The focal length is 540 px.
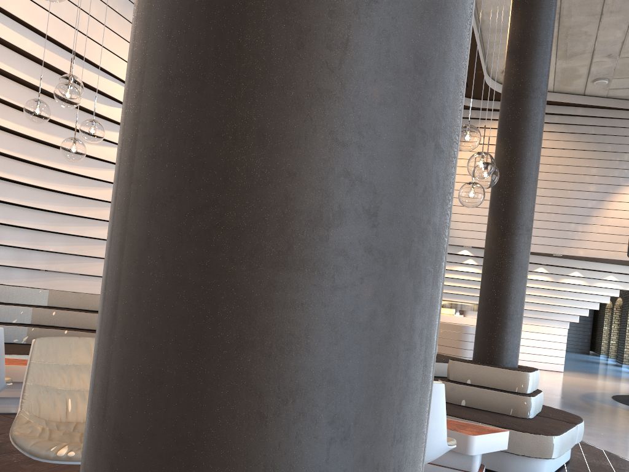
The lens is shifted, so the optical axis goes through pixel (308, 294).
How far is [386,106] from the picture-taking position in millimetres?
465

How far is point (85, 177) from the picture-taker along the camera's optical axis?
201 inches

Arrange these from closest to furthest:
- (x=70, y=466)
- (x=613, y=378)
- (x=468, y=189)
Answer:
1. (x=70, y=466)
2. (x=468, y=189)
3. (x=613, y=378)

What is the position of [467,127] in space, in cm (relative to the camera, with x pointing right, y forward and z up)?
(100, 341, 105)

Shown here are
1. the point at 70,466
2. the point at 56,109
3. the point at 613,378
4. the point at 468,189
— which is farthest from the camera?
the point at 613,378

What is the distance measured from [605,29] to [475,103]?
10.7 ft

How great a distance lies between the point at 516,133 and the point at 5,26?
403 centimetres

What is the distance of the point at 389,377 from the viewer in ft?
1.58

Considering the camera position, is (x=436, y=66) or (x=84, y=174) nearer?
(x=436, y=66)

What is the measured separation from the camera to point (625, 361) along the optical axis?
60.2 ft

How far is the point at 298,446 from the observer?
45 centimetres

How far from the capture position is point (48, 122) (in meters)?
4.59

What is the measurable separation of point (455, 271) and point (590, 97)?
4.69 m

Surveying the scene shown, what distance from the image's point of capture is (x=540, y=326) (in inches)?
550

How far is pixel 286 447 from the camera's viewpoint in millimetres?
442

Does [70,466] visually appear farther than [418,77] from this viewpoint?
Yes

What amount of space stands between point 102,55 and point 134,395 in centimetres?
501

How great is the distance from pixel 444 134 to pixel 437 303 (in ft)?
0.54

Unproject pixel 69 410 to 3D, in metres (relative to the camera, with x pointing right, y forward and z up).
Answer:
(-1.15, 2.62, -0.56)

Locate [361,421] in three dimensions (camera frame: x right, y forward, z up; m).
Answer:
(0.05, 0.47, -0.11)

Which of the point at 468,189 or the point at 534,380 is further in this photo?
the point at 534,380

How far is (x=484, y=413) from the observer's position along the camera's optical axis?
4239 millimetres

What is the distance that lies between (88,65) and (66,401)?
324 centimetres
